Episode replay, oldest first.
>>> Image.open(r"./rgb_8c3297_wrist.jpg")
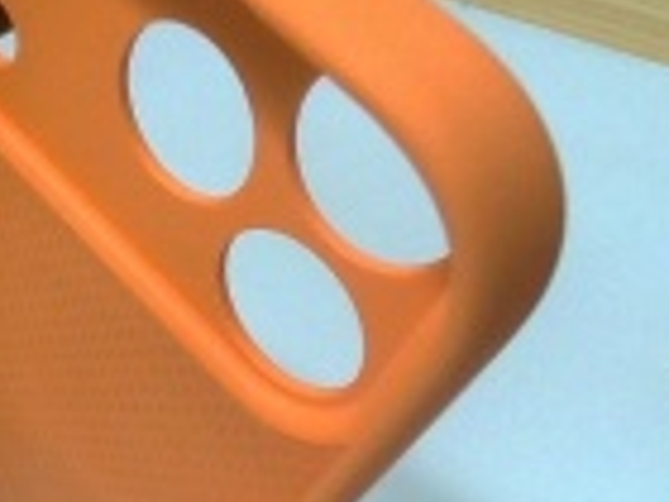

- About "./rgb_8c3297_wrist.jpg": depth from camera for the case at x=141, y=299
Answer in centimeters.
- about 11.1 centimetres
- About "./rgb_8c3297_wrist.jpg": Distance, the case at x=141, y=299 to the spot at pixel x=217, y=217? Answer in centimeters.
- about 1.5 centimetres
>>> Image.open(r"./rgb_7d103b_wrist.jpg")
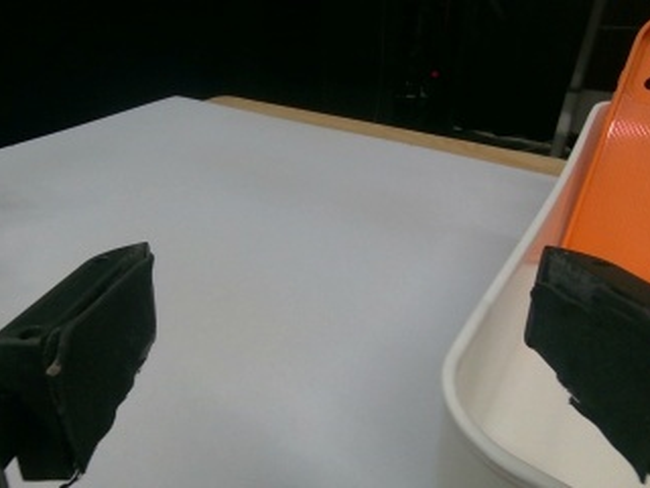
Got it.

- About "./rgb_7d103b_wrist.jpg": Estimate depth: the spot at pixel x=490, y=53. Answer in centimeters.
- about 178.4 centimetres
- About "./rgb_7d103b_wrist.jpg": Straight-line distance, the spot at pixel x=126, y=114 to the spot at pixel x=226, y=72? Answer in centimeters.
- about 100.2 centimetres
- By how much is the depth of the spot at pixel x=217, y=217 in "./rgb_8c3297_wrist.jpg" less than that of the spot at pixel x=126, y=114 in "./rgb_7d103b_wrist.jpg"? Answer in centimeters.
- 49.3 centimetres
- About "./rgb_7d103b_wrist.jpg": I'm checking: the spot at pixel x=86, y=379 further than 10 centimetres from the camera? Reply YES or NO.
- NO
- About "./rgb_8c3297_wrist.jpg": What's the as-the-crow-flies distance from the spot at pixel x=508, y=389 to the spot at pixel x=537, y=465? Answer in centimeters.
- about 3.0 centimetres
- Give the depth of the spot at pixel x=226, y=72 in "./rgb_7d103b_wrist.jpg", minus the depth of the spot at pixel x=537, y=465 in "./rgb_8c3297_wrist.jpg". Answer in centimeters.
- 119.4 centimetres
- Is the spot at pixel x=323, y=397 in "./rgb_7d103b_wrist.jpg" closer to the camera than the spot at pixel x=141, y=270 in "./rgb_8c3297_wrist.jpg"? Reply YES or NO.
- NO
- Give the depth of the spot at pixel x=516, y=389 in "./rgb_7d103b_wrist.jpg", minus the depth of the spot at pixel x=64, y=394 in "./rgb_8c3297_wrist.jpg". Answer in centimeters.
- 8.1 centimetres
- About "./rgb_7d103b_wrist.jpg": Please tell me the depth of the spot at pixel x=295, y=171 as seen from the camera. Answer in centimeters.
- about 42.7 centimetres
